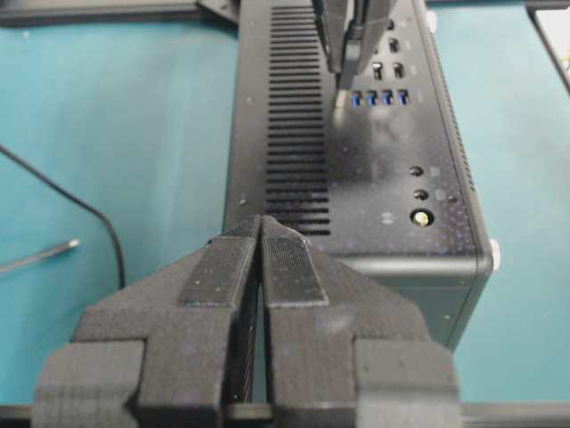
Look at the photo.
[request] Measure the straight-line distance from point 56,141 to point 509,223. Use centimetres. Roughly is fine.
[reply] 43 centimetres
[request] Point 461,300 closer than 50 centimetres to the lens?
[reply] yes
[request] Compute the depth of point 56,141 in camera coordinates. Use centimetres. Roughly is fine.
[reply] 56 centimetres
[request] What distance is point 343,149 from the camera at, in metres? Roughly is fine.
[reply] 0.28 metres
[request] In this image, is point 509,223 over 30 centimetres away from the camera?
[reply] yes
